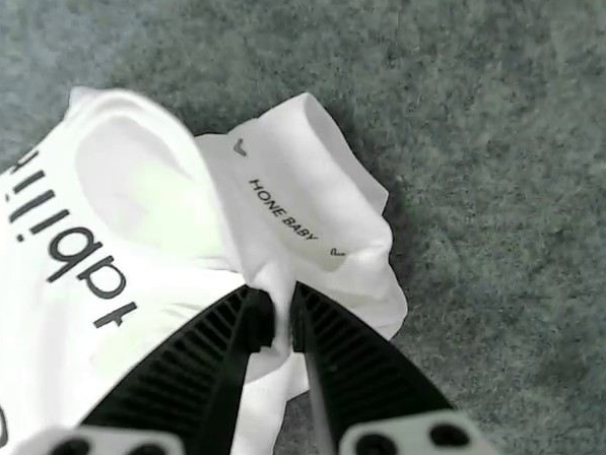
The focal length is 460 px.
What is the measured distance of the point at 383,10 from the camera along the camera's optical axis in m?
0.143

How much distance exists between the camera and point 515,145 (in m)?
0.157

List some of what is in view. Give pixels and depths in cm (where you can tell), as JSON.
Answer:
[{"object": "grey tabletop", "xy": [511, 133], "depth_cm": 15.6}, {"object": "neck label", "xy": [287, 208]}, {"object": "white shirt", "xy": [136, 214]}]

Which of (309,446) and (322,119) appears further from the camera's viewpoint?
(309,446)

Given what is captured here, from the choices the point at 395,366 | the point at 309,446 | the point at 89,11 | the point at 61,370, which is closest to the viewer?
the point at 395,366

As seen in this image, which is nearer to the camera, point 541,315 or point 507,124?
point 507,124

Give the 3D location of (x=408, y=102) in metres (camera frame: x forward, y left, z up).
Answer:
(0.152, -0.035, 0.041)

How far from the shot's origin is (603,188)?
16.3cm

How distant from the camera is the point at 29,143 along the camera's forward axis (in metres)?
0.151

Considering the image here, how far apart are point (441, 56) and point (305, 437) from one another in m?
0.156

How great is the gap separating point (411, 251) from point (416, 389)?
8.7 centimetres

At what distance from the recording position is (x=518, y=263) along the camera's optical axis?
0.562 feet

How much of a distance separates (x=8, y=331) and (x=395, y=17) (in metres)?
0.168

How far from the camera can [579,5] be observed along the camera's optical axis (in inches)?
5.67

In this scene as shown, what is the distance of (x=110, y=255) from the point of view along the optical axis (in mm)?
155

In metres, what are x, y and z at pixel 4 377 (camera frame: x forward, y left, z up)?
(0.166, 0.108, -0.054)

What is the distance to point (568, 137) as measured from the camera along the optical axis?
0.157 metres

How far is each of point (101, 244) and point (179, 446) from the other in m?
0.099
